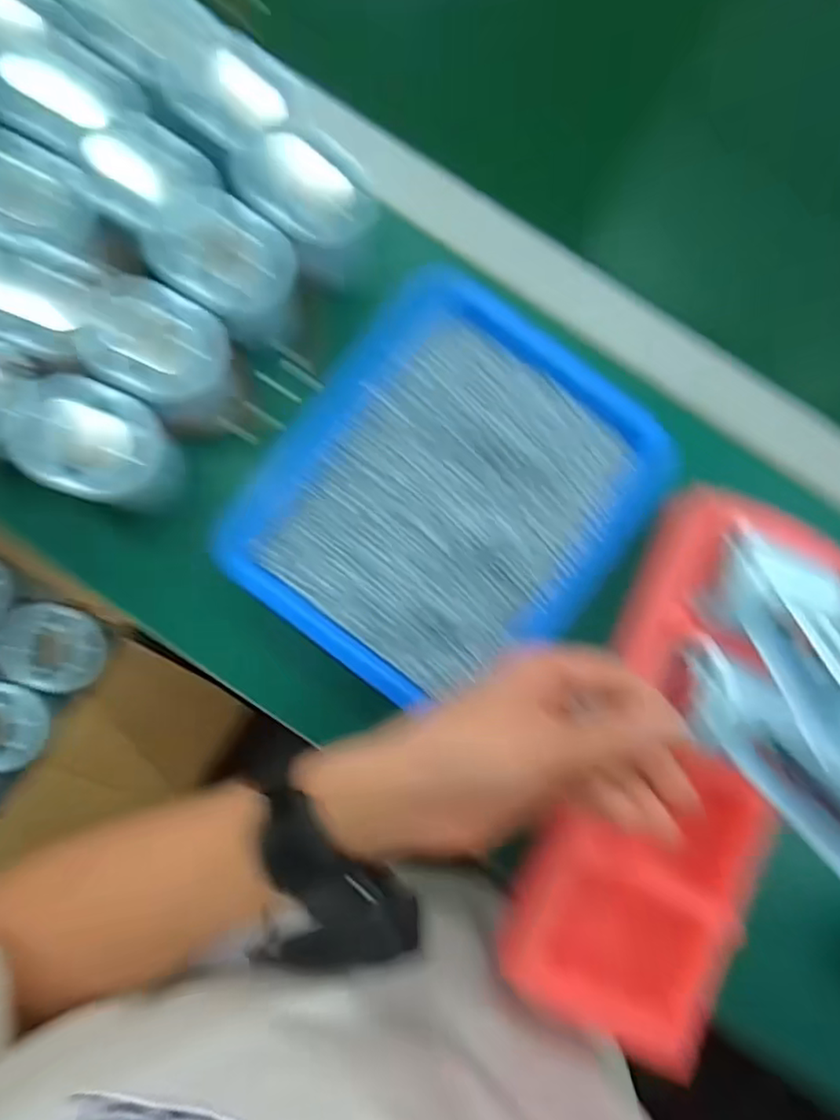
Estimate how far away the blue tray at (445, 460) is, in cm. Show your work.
Edge pixels: (564, 347), (329, 655)
True size: about 22.4 cm
Size in the image = sqrt((564 - 329)^2 + (655 - 347)^2) = 387 px
Focal length: about 630 px
Distance from the camera = focal length * true size / size in the image = 630 * 22.4 / 387 = 36.5 cm
